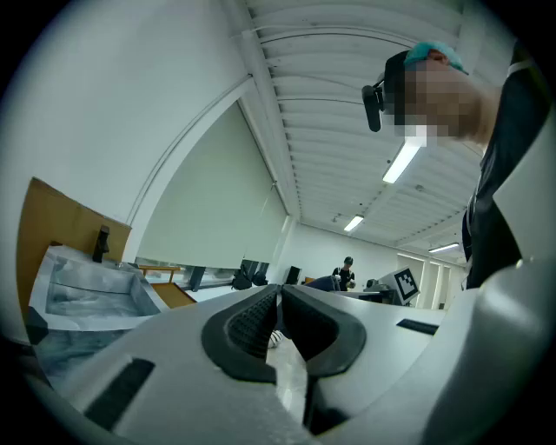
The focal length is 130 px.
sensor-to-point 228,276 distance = 7.5 feet
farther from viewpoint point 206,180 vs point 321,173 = point 321,173
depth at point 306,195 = 11.2 feet
